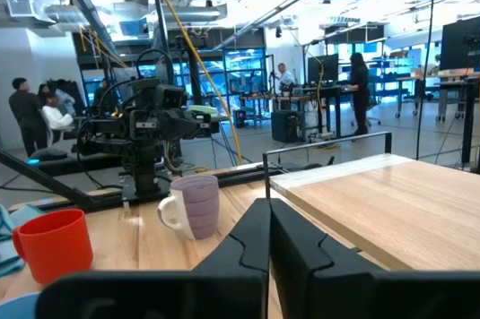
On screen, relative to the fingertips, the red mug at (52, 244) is lower.
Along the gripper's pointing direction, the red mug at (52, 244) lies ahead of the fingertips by 23.9 cm.
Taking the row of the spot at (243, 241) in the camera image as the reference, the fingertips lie above it.
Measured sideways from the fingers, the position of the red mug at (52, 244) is 27.9 cm to the left.
